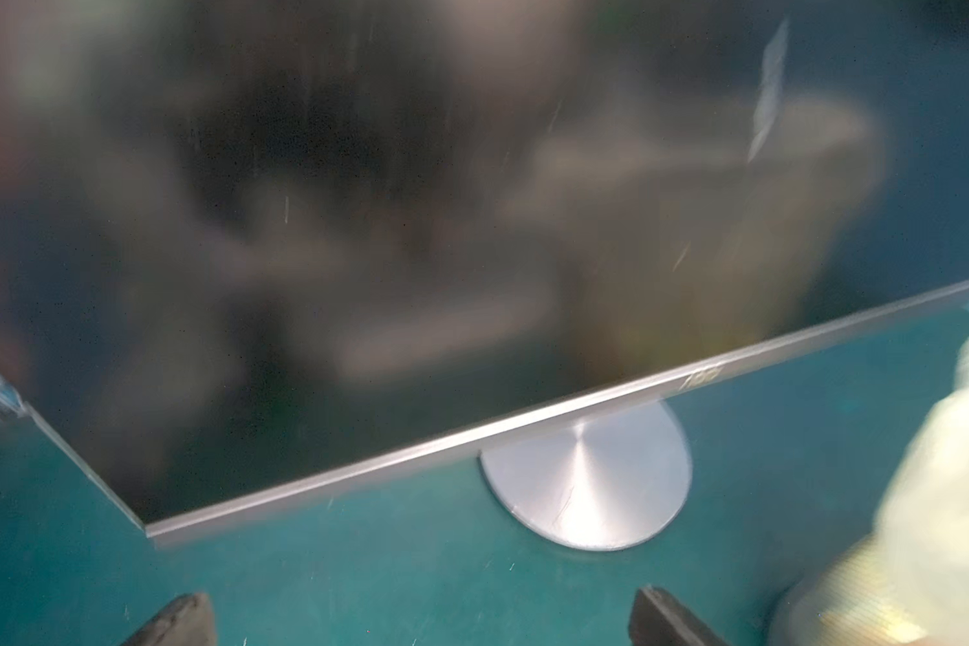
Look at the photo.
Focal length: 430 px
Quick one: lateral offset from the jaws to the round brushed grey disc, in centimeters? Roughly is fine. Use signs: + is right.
15
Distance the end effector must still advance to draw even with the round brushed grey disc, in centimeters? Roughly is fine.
23
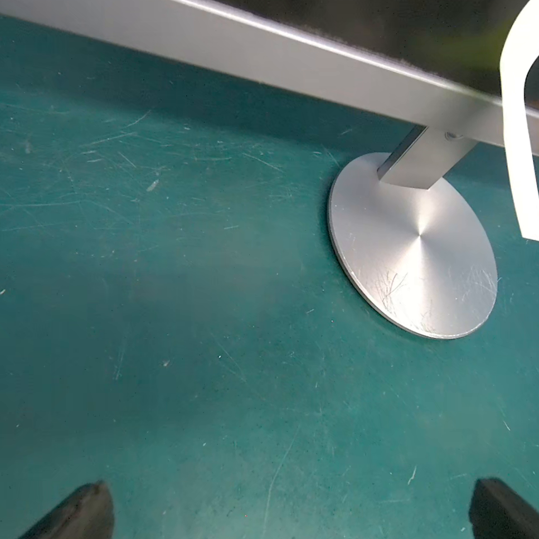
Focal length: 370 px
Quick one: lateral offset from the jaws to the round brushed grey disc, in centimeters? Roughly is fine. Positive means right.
11
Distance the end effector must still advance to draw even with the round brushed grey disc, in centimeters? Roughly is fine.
26
